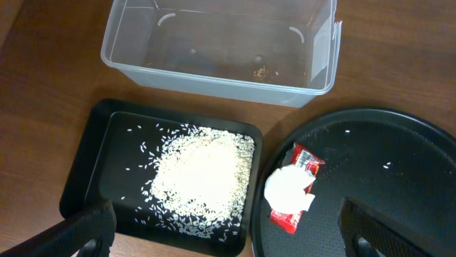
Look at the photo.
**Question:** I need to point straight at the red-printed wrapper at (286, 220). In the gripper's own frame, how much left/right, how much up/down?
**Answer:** 3.4 in to the right / 7.9 in down

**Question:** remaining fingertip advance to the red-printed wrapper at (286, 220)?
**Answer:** 6.9 in

